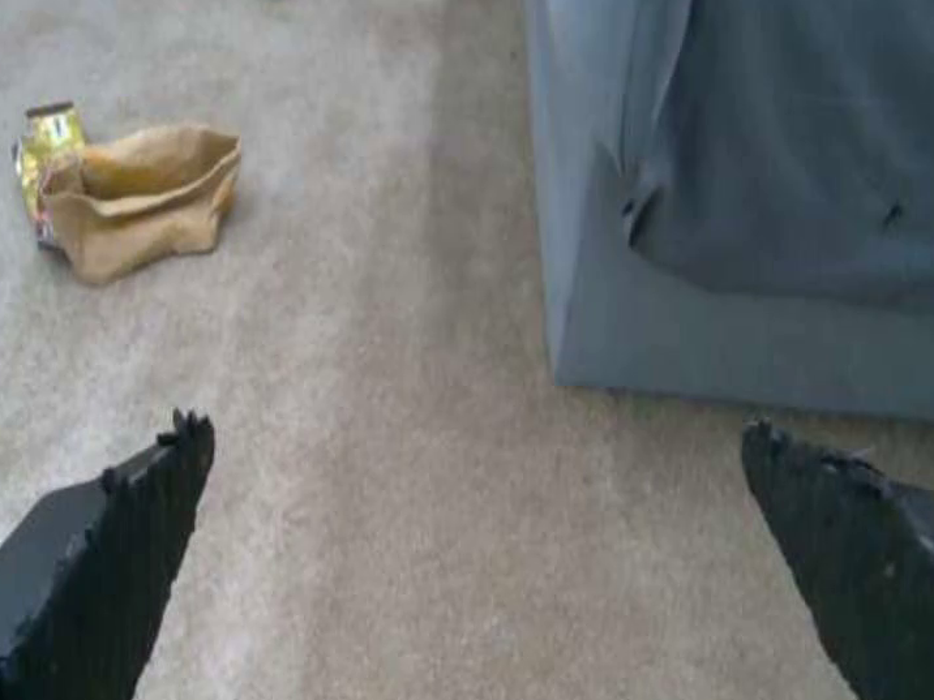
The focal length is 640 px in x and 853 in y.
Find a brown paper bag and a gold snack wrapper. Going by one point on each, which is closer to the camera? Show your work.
Brown paper bag: pixel (131, 201), depth ≈ 59.7 cm
Gold snack wrapper: pixel (52, 127), depth ≈ 70.5 cm
Comparison: 59.7 < 70.5
Closer: brown paper bag
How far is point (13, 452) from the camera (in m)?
0.49
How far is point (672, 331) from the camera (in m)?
0.49
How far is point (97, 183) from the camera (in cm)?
59.9
